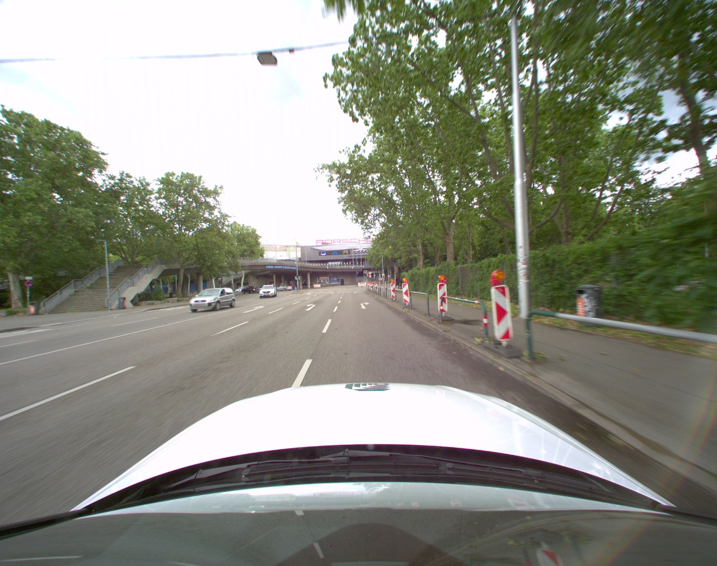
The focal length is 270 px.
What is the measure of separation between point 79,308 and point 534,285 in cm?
3352

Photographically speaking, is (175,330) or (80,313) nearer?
(175,330)

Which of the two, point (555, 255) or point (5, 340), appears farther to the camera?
point (5, 340)

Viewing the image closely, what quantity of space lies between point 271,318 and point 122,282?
27692 millimetres

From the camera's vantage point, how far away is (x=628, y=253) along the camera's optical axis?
21.5 ft

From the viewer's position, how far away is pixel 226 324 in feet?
35.5

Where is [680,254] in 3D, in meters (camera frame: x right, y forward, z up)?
(6.27, 5.31, 0.54)

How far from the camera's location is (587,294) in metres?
6.53

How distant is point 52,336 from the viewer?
1019cm

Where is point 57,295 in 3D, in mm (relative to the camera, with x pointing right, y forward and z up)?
(-26457, 23228, -1242)

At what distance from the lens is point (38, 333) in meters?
11.3

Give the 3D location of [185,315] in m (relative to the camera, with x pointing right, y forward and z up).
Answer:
(-10.52, 15.82, -1.98)

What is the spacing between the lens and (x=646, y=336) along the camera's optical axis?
535 cm

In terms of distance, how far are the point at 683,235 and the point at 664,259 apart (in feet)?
1.82

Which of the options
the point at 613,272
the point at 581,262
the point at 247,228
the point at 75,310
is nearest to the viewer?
the point at 613,272

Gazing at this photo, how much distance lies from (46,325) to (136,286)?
1471 cm

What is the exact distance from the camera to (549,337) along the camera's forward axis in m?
5.87

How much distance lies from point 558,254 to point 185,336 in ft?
39.7

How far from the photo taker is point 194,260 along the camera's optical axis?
113 feet

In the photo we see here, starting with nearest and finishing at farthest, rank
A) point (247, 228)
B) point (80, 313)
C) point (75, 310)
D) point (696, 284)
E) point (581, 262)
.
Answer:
point (696, 284), point (581, 262), point (80, 313), point (75, 310), point (247, 228)

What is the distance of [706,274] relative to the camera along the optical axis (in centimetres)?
493

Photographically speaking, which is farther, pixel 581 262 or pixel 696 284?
pixel 581 262

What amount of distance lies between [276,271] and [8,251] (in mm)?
54810
